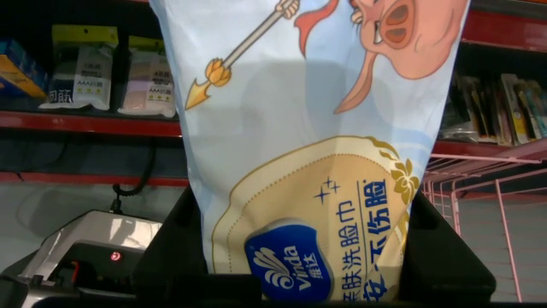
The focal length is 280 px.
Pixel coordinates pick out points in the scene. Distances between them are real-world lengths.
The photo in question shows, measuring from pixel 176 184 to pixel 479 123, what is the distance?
1.03m

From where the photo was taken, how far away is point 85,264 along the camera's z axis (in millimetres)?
830

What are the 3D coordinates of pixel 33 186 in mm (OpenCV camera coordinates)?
(-884, 116, 1020)

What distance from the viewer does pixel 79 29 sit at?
2.250 feet

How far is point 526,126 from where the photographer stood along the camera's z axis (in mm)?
806

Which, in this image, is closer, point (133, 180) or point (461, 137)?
point (461, 137)

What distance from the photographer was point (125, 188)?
1056mm

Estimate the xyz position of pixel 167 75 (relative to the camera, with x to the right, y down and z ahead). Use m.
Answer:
(-0.262, -0.201, 0.695)

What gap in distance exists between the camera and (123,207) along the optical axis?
1.06 metres

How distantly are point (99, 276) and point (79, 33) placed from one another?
682 millimetres

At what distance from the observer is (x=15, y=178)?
996 millimetres

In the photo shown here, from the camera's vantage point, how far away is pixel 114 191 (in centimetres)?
100.7

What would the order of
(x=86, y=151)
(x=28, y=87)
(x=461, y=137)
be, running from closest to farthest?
(x=28, y=87) → (x=461, y=137) → (x=86, y=151)

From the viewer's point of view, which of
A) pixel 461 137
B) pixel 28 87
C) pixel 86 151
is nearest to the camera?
pixel 28 87

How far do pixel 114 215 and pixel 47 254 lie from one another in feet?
0.67

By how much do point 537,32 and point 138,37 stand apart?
81.9 centimetres

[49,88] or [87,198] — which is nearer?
[49,88]

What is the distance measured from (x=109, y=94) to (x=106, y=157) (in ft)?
1.43

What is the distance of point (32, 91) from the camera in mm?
628

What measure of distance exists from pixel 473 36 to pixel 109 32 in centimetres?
77.5

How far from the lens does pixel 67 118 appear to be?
64.2 centimetres

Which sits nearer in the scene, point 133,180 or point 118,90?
point 118,90

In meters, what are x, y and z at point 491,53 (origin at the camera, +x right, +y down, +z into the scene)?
(0.655, -0.305, 0.814)
